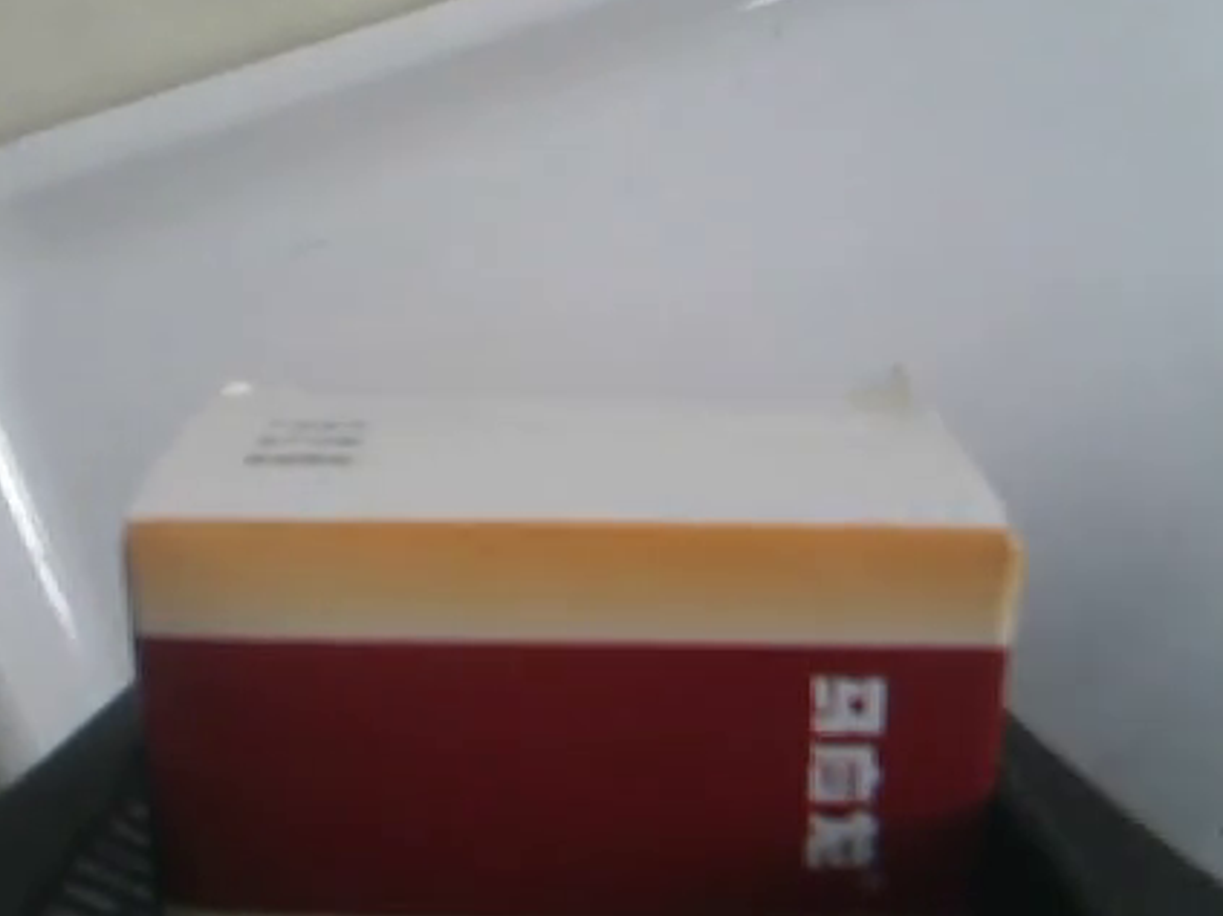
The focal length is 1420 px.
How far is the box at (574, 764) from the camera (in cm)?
9.4
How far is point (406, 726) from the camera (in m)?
0.091
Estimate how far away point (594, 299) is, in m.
0.205
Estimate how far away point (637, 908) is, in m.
0.094
